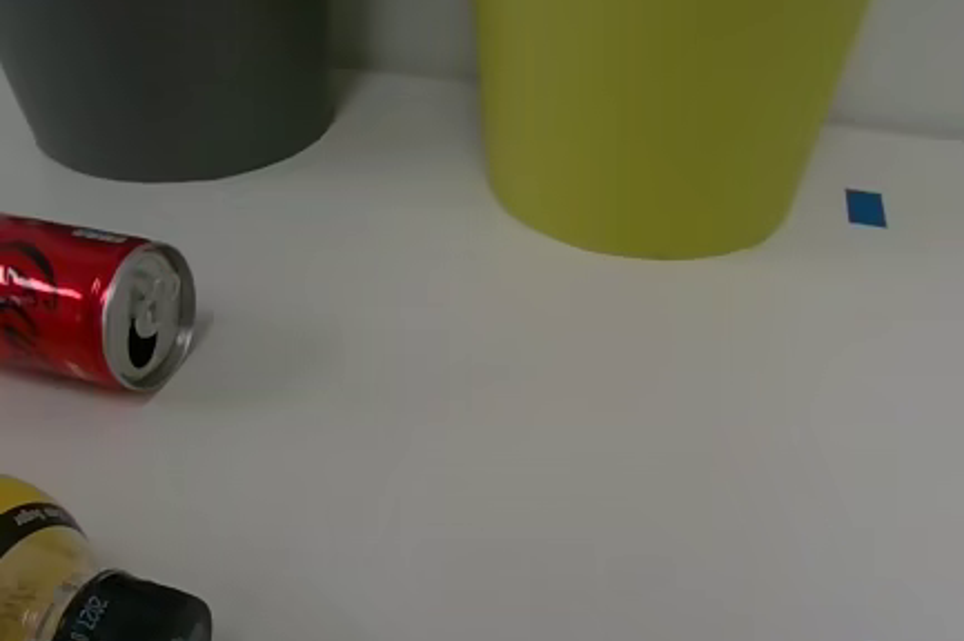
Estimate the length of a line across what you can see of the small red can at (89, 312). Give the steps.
Real span: about 5.1 cm
Endpoints: (78, 380), (104, 233)
Span in pixels = sqrt((104 - 78)^2 + (380 - 233)^2) = 149 px
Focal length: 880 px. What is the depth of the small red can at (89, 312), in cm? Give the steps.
Distance from the camera = focal length * real span / span in pixels = 880 * 5.1 / 149 = 30.1 cm
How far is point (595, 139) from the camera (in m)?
0.361
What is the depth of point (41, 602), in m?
0.193
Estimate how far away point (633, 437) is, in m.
0.310
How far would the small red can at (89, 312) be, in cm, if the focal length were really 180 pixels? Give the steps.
Distance from the camera = focal length * real span / span in pixels = 180 * 5.1 / 149 = 6.2 cm
